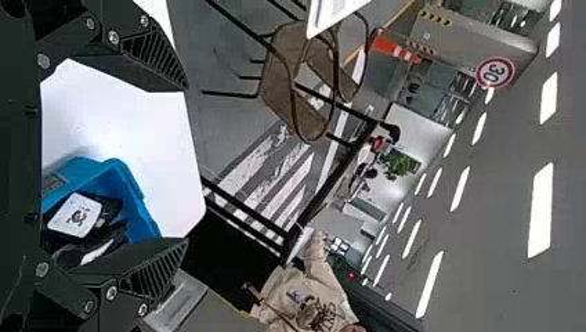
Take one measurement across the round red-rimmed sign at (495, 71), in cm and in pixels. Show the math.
Physical span ≈ 43.5 cm
Edge pixels: (495, 57), (495, 87)
Span in pixels = 87 − 57 = 30 px
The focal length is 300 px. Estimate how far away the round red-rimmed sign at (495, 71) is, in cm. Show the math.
Depth = focal length × physical span ÷ span in pixels = 300 × 43.5 ÷ 30 = 435.0 cm
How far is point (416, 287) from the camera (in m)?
5.624
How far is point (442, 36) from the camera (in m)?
7.026
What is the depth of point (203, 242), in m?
1.891
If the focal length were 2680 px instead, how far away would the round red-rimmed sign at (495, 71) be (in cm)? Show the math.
Depth = focal length × physical span ÷ span in pixels = 2680 × 43.5 ÷ 30 = 3886.0 cm
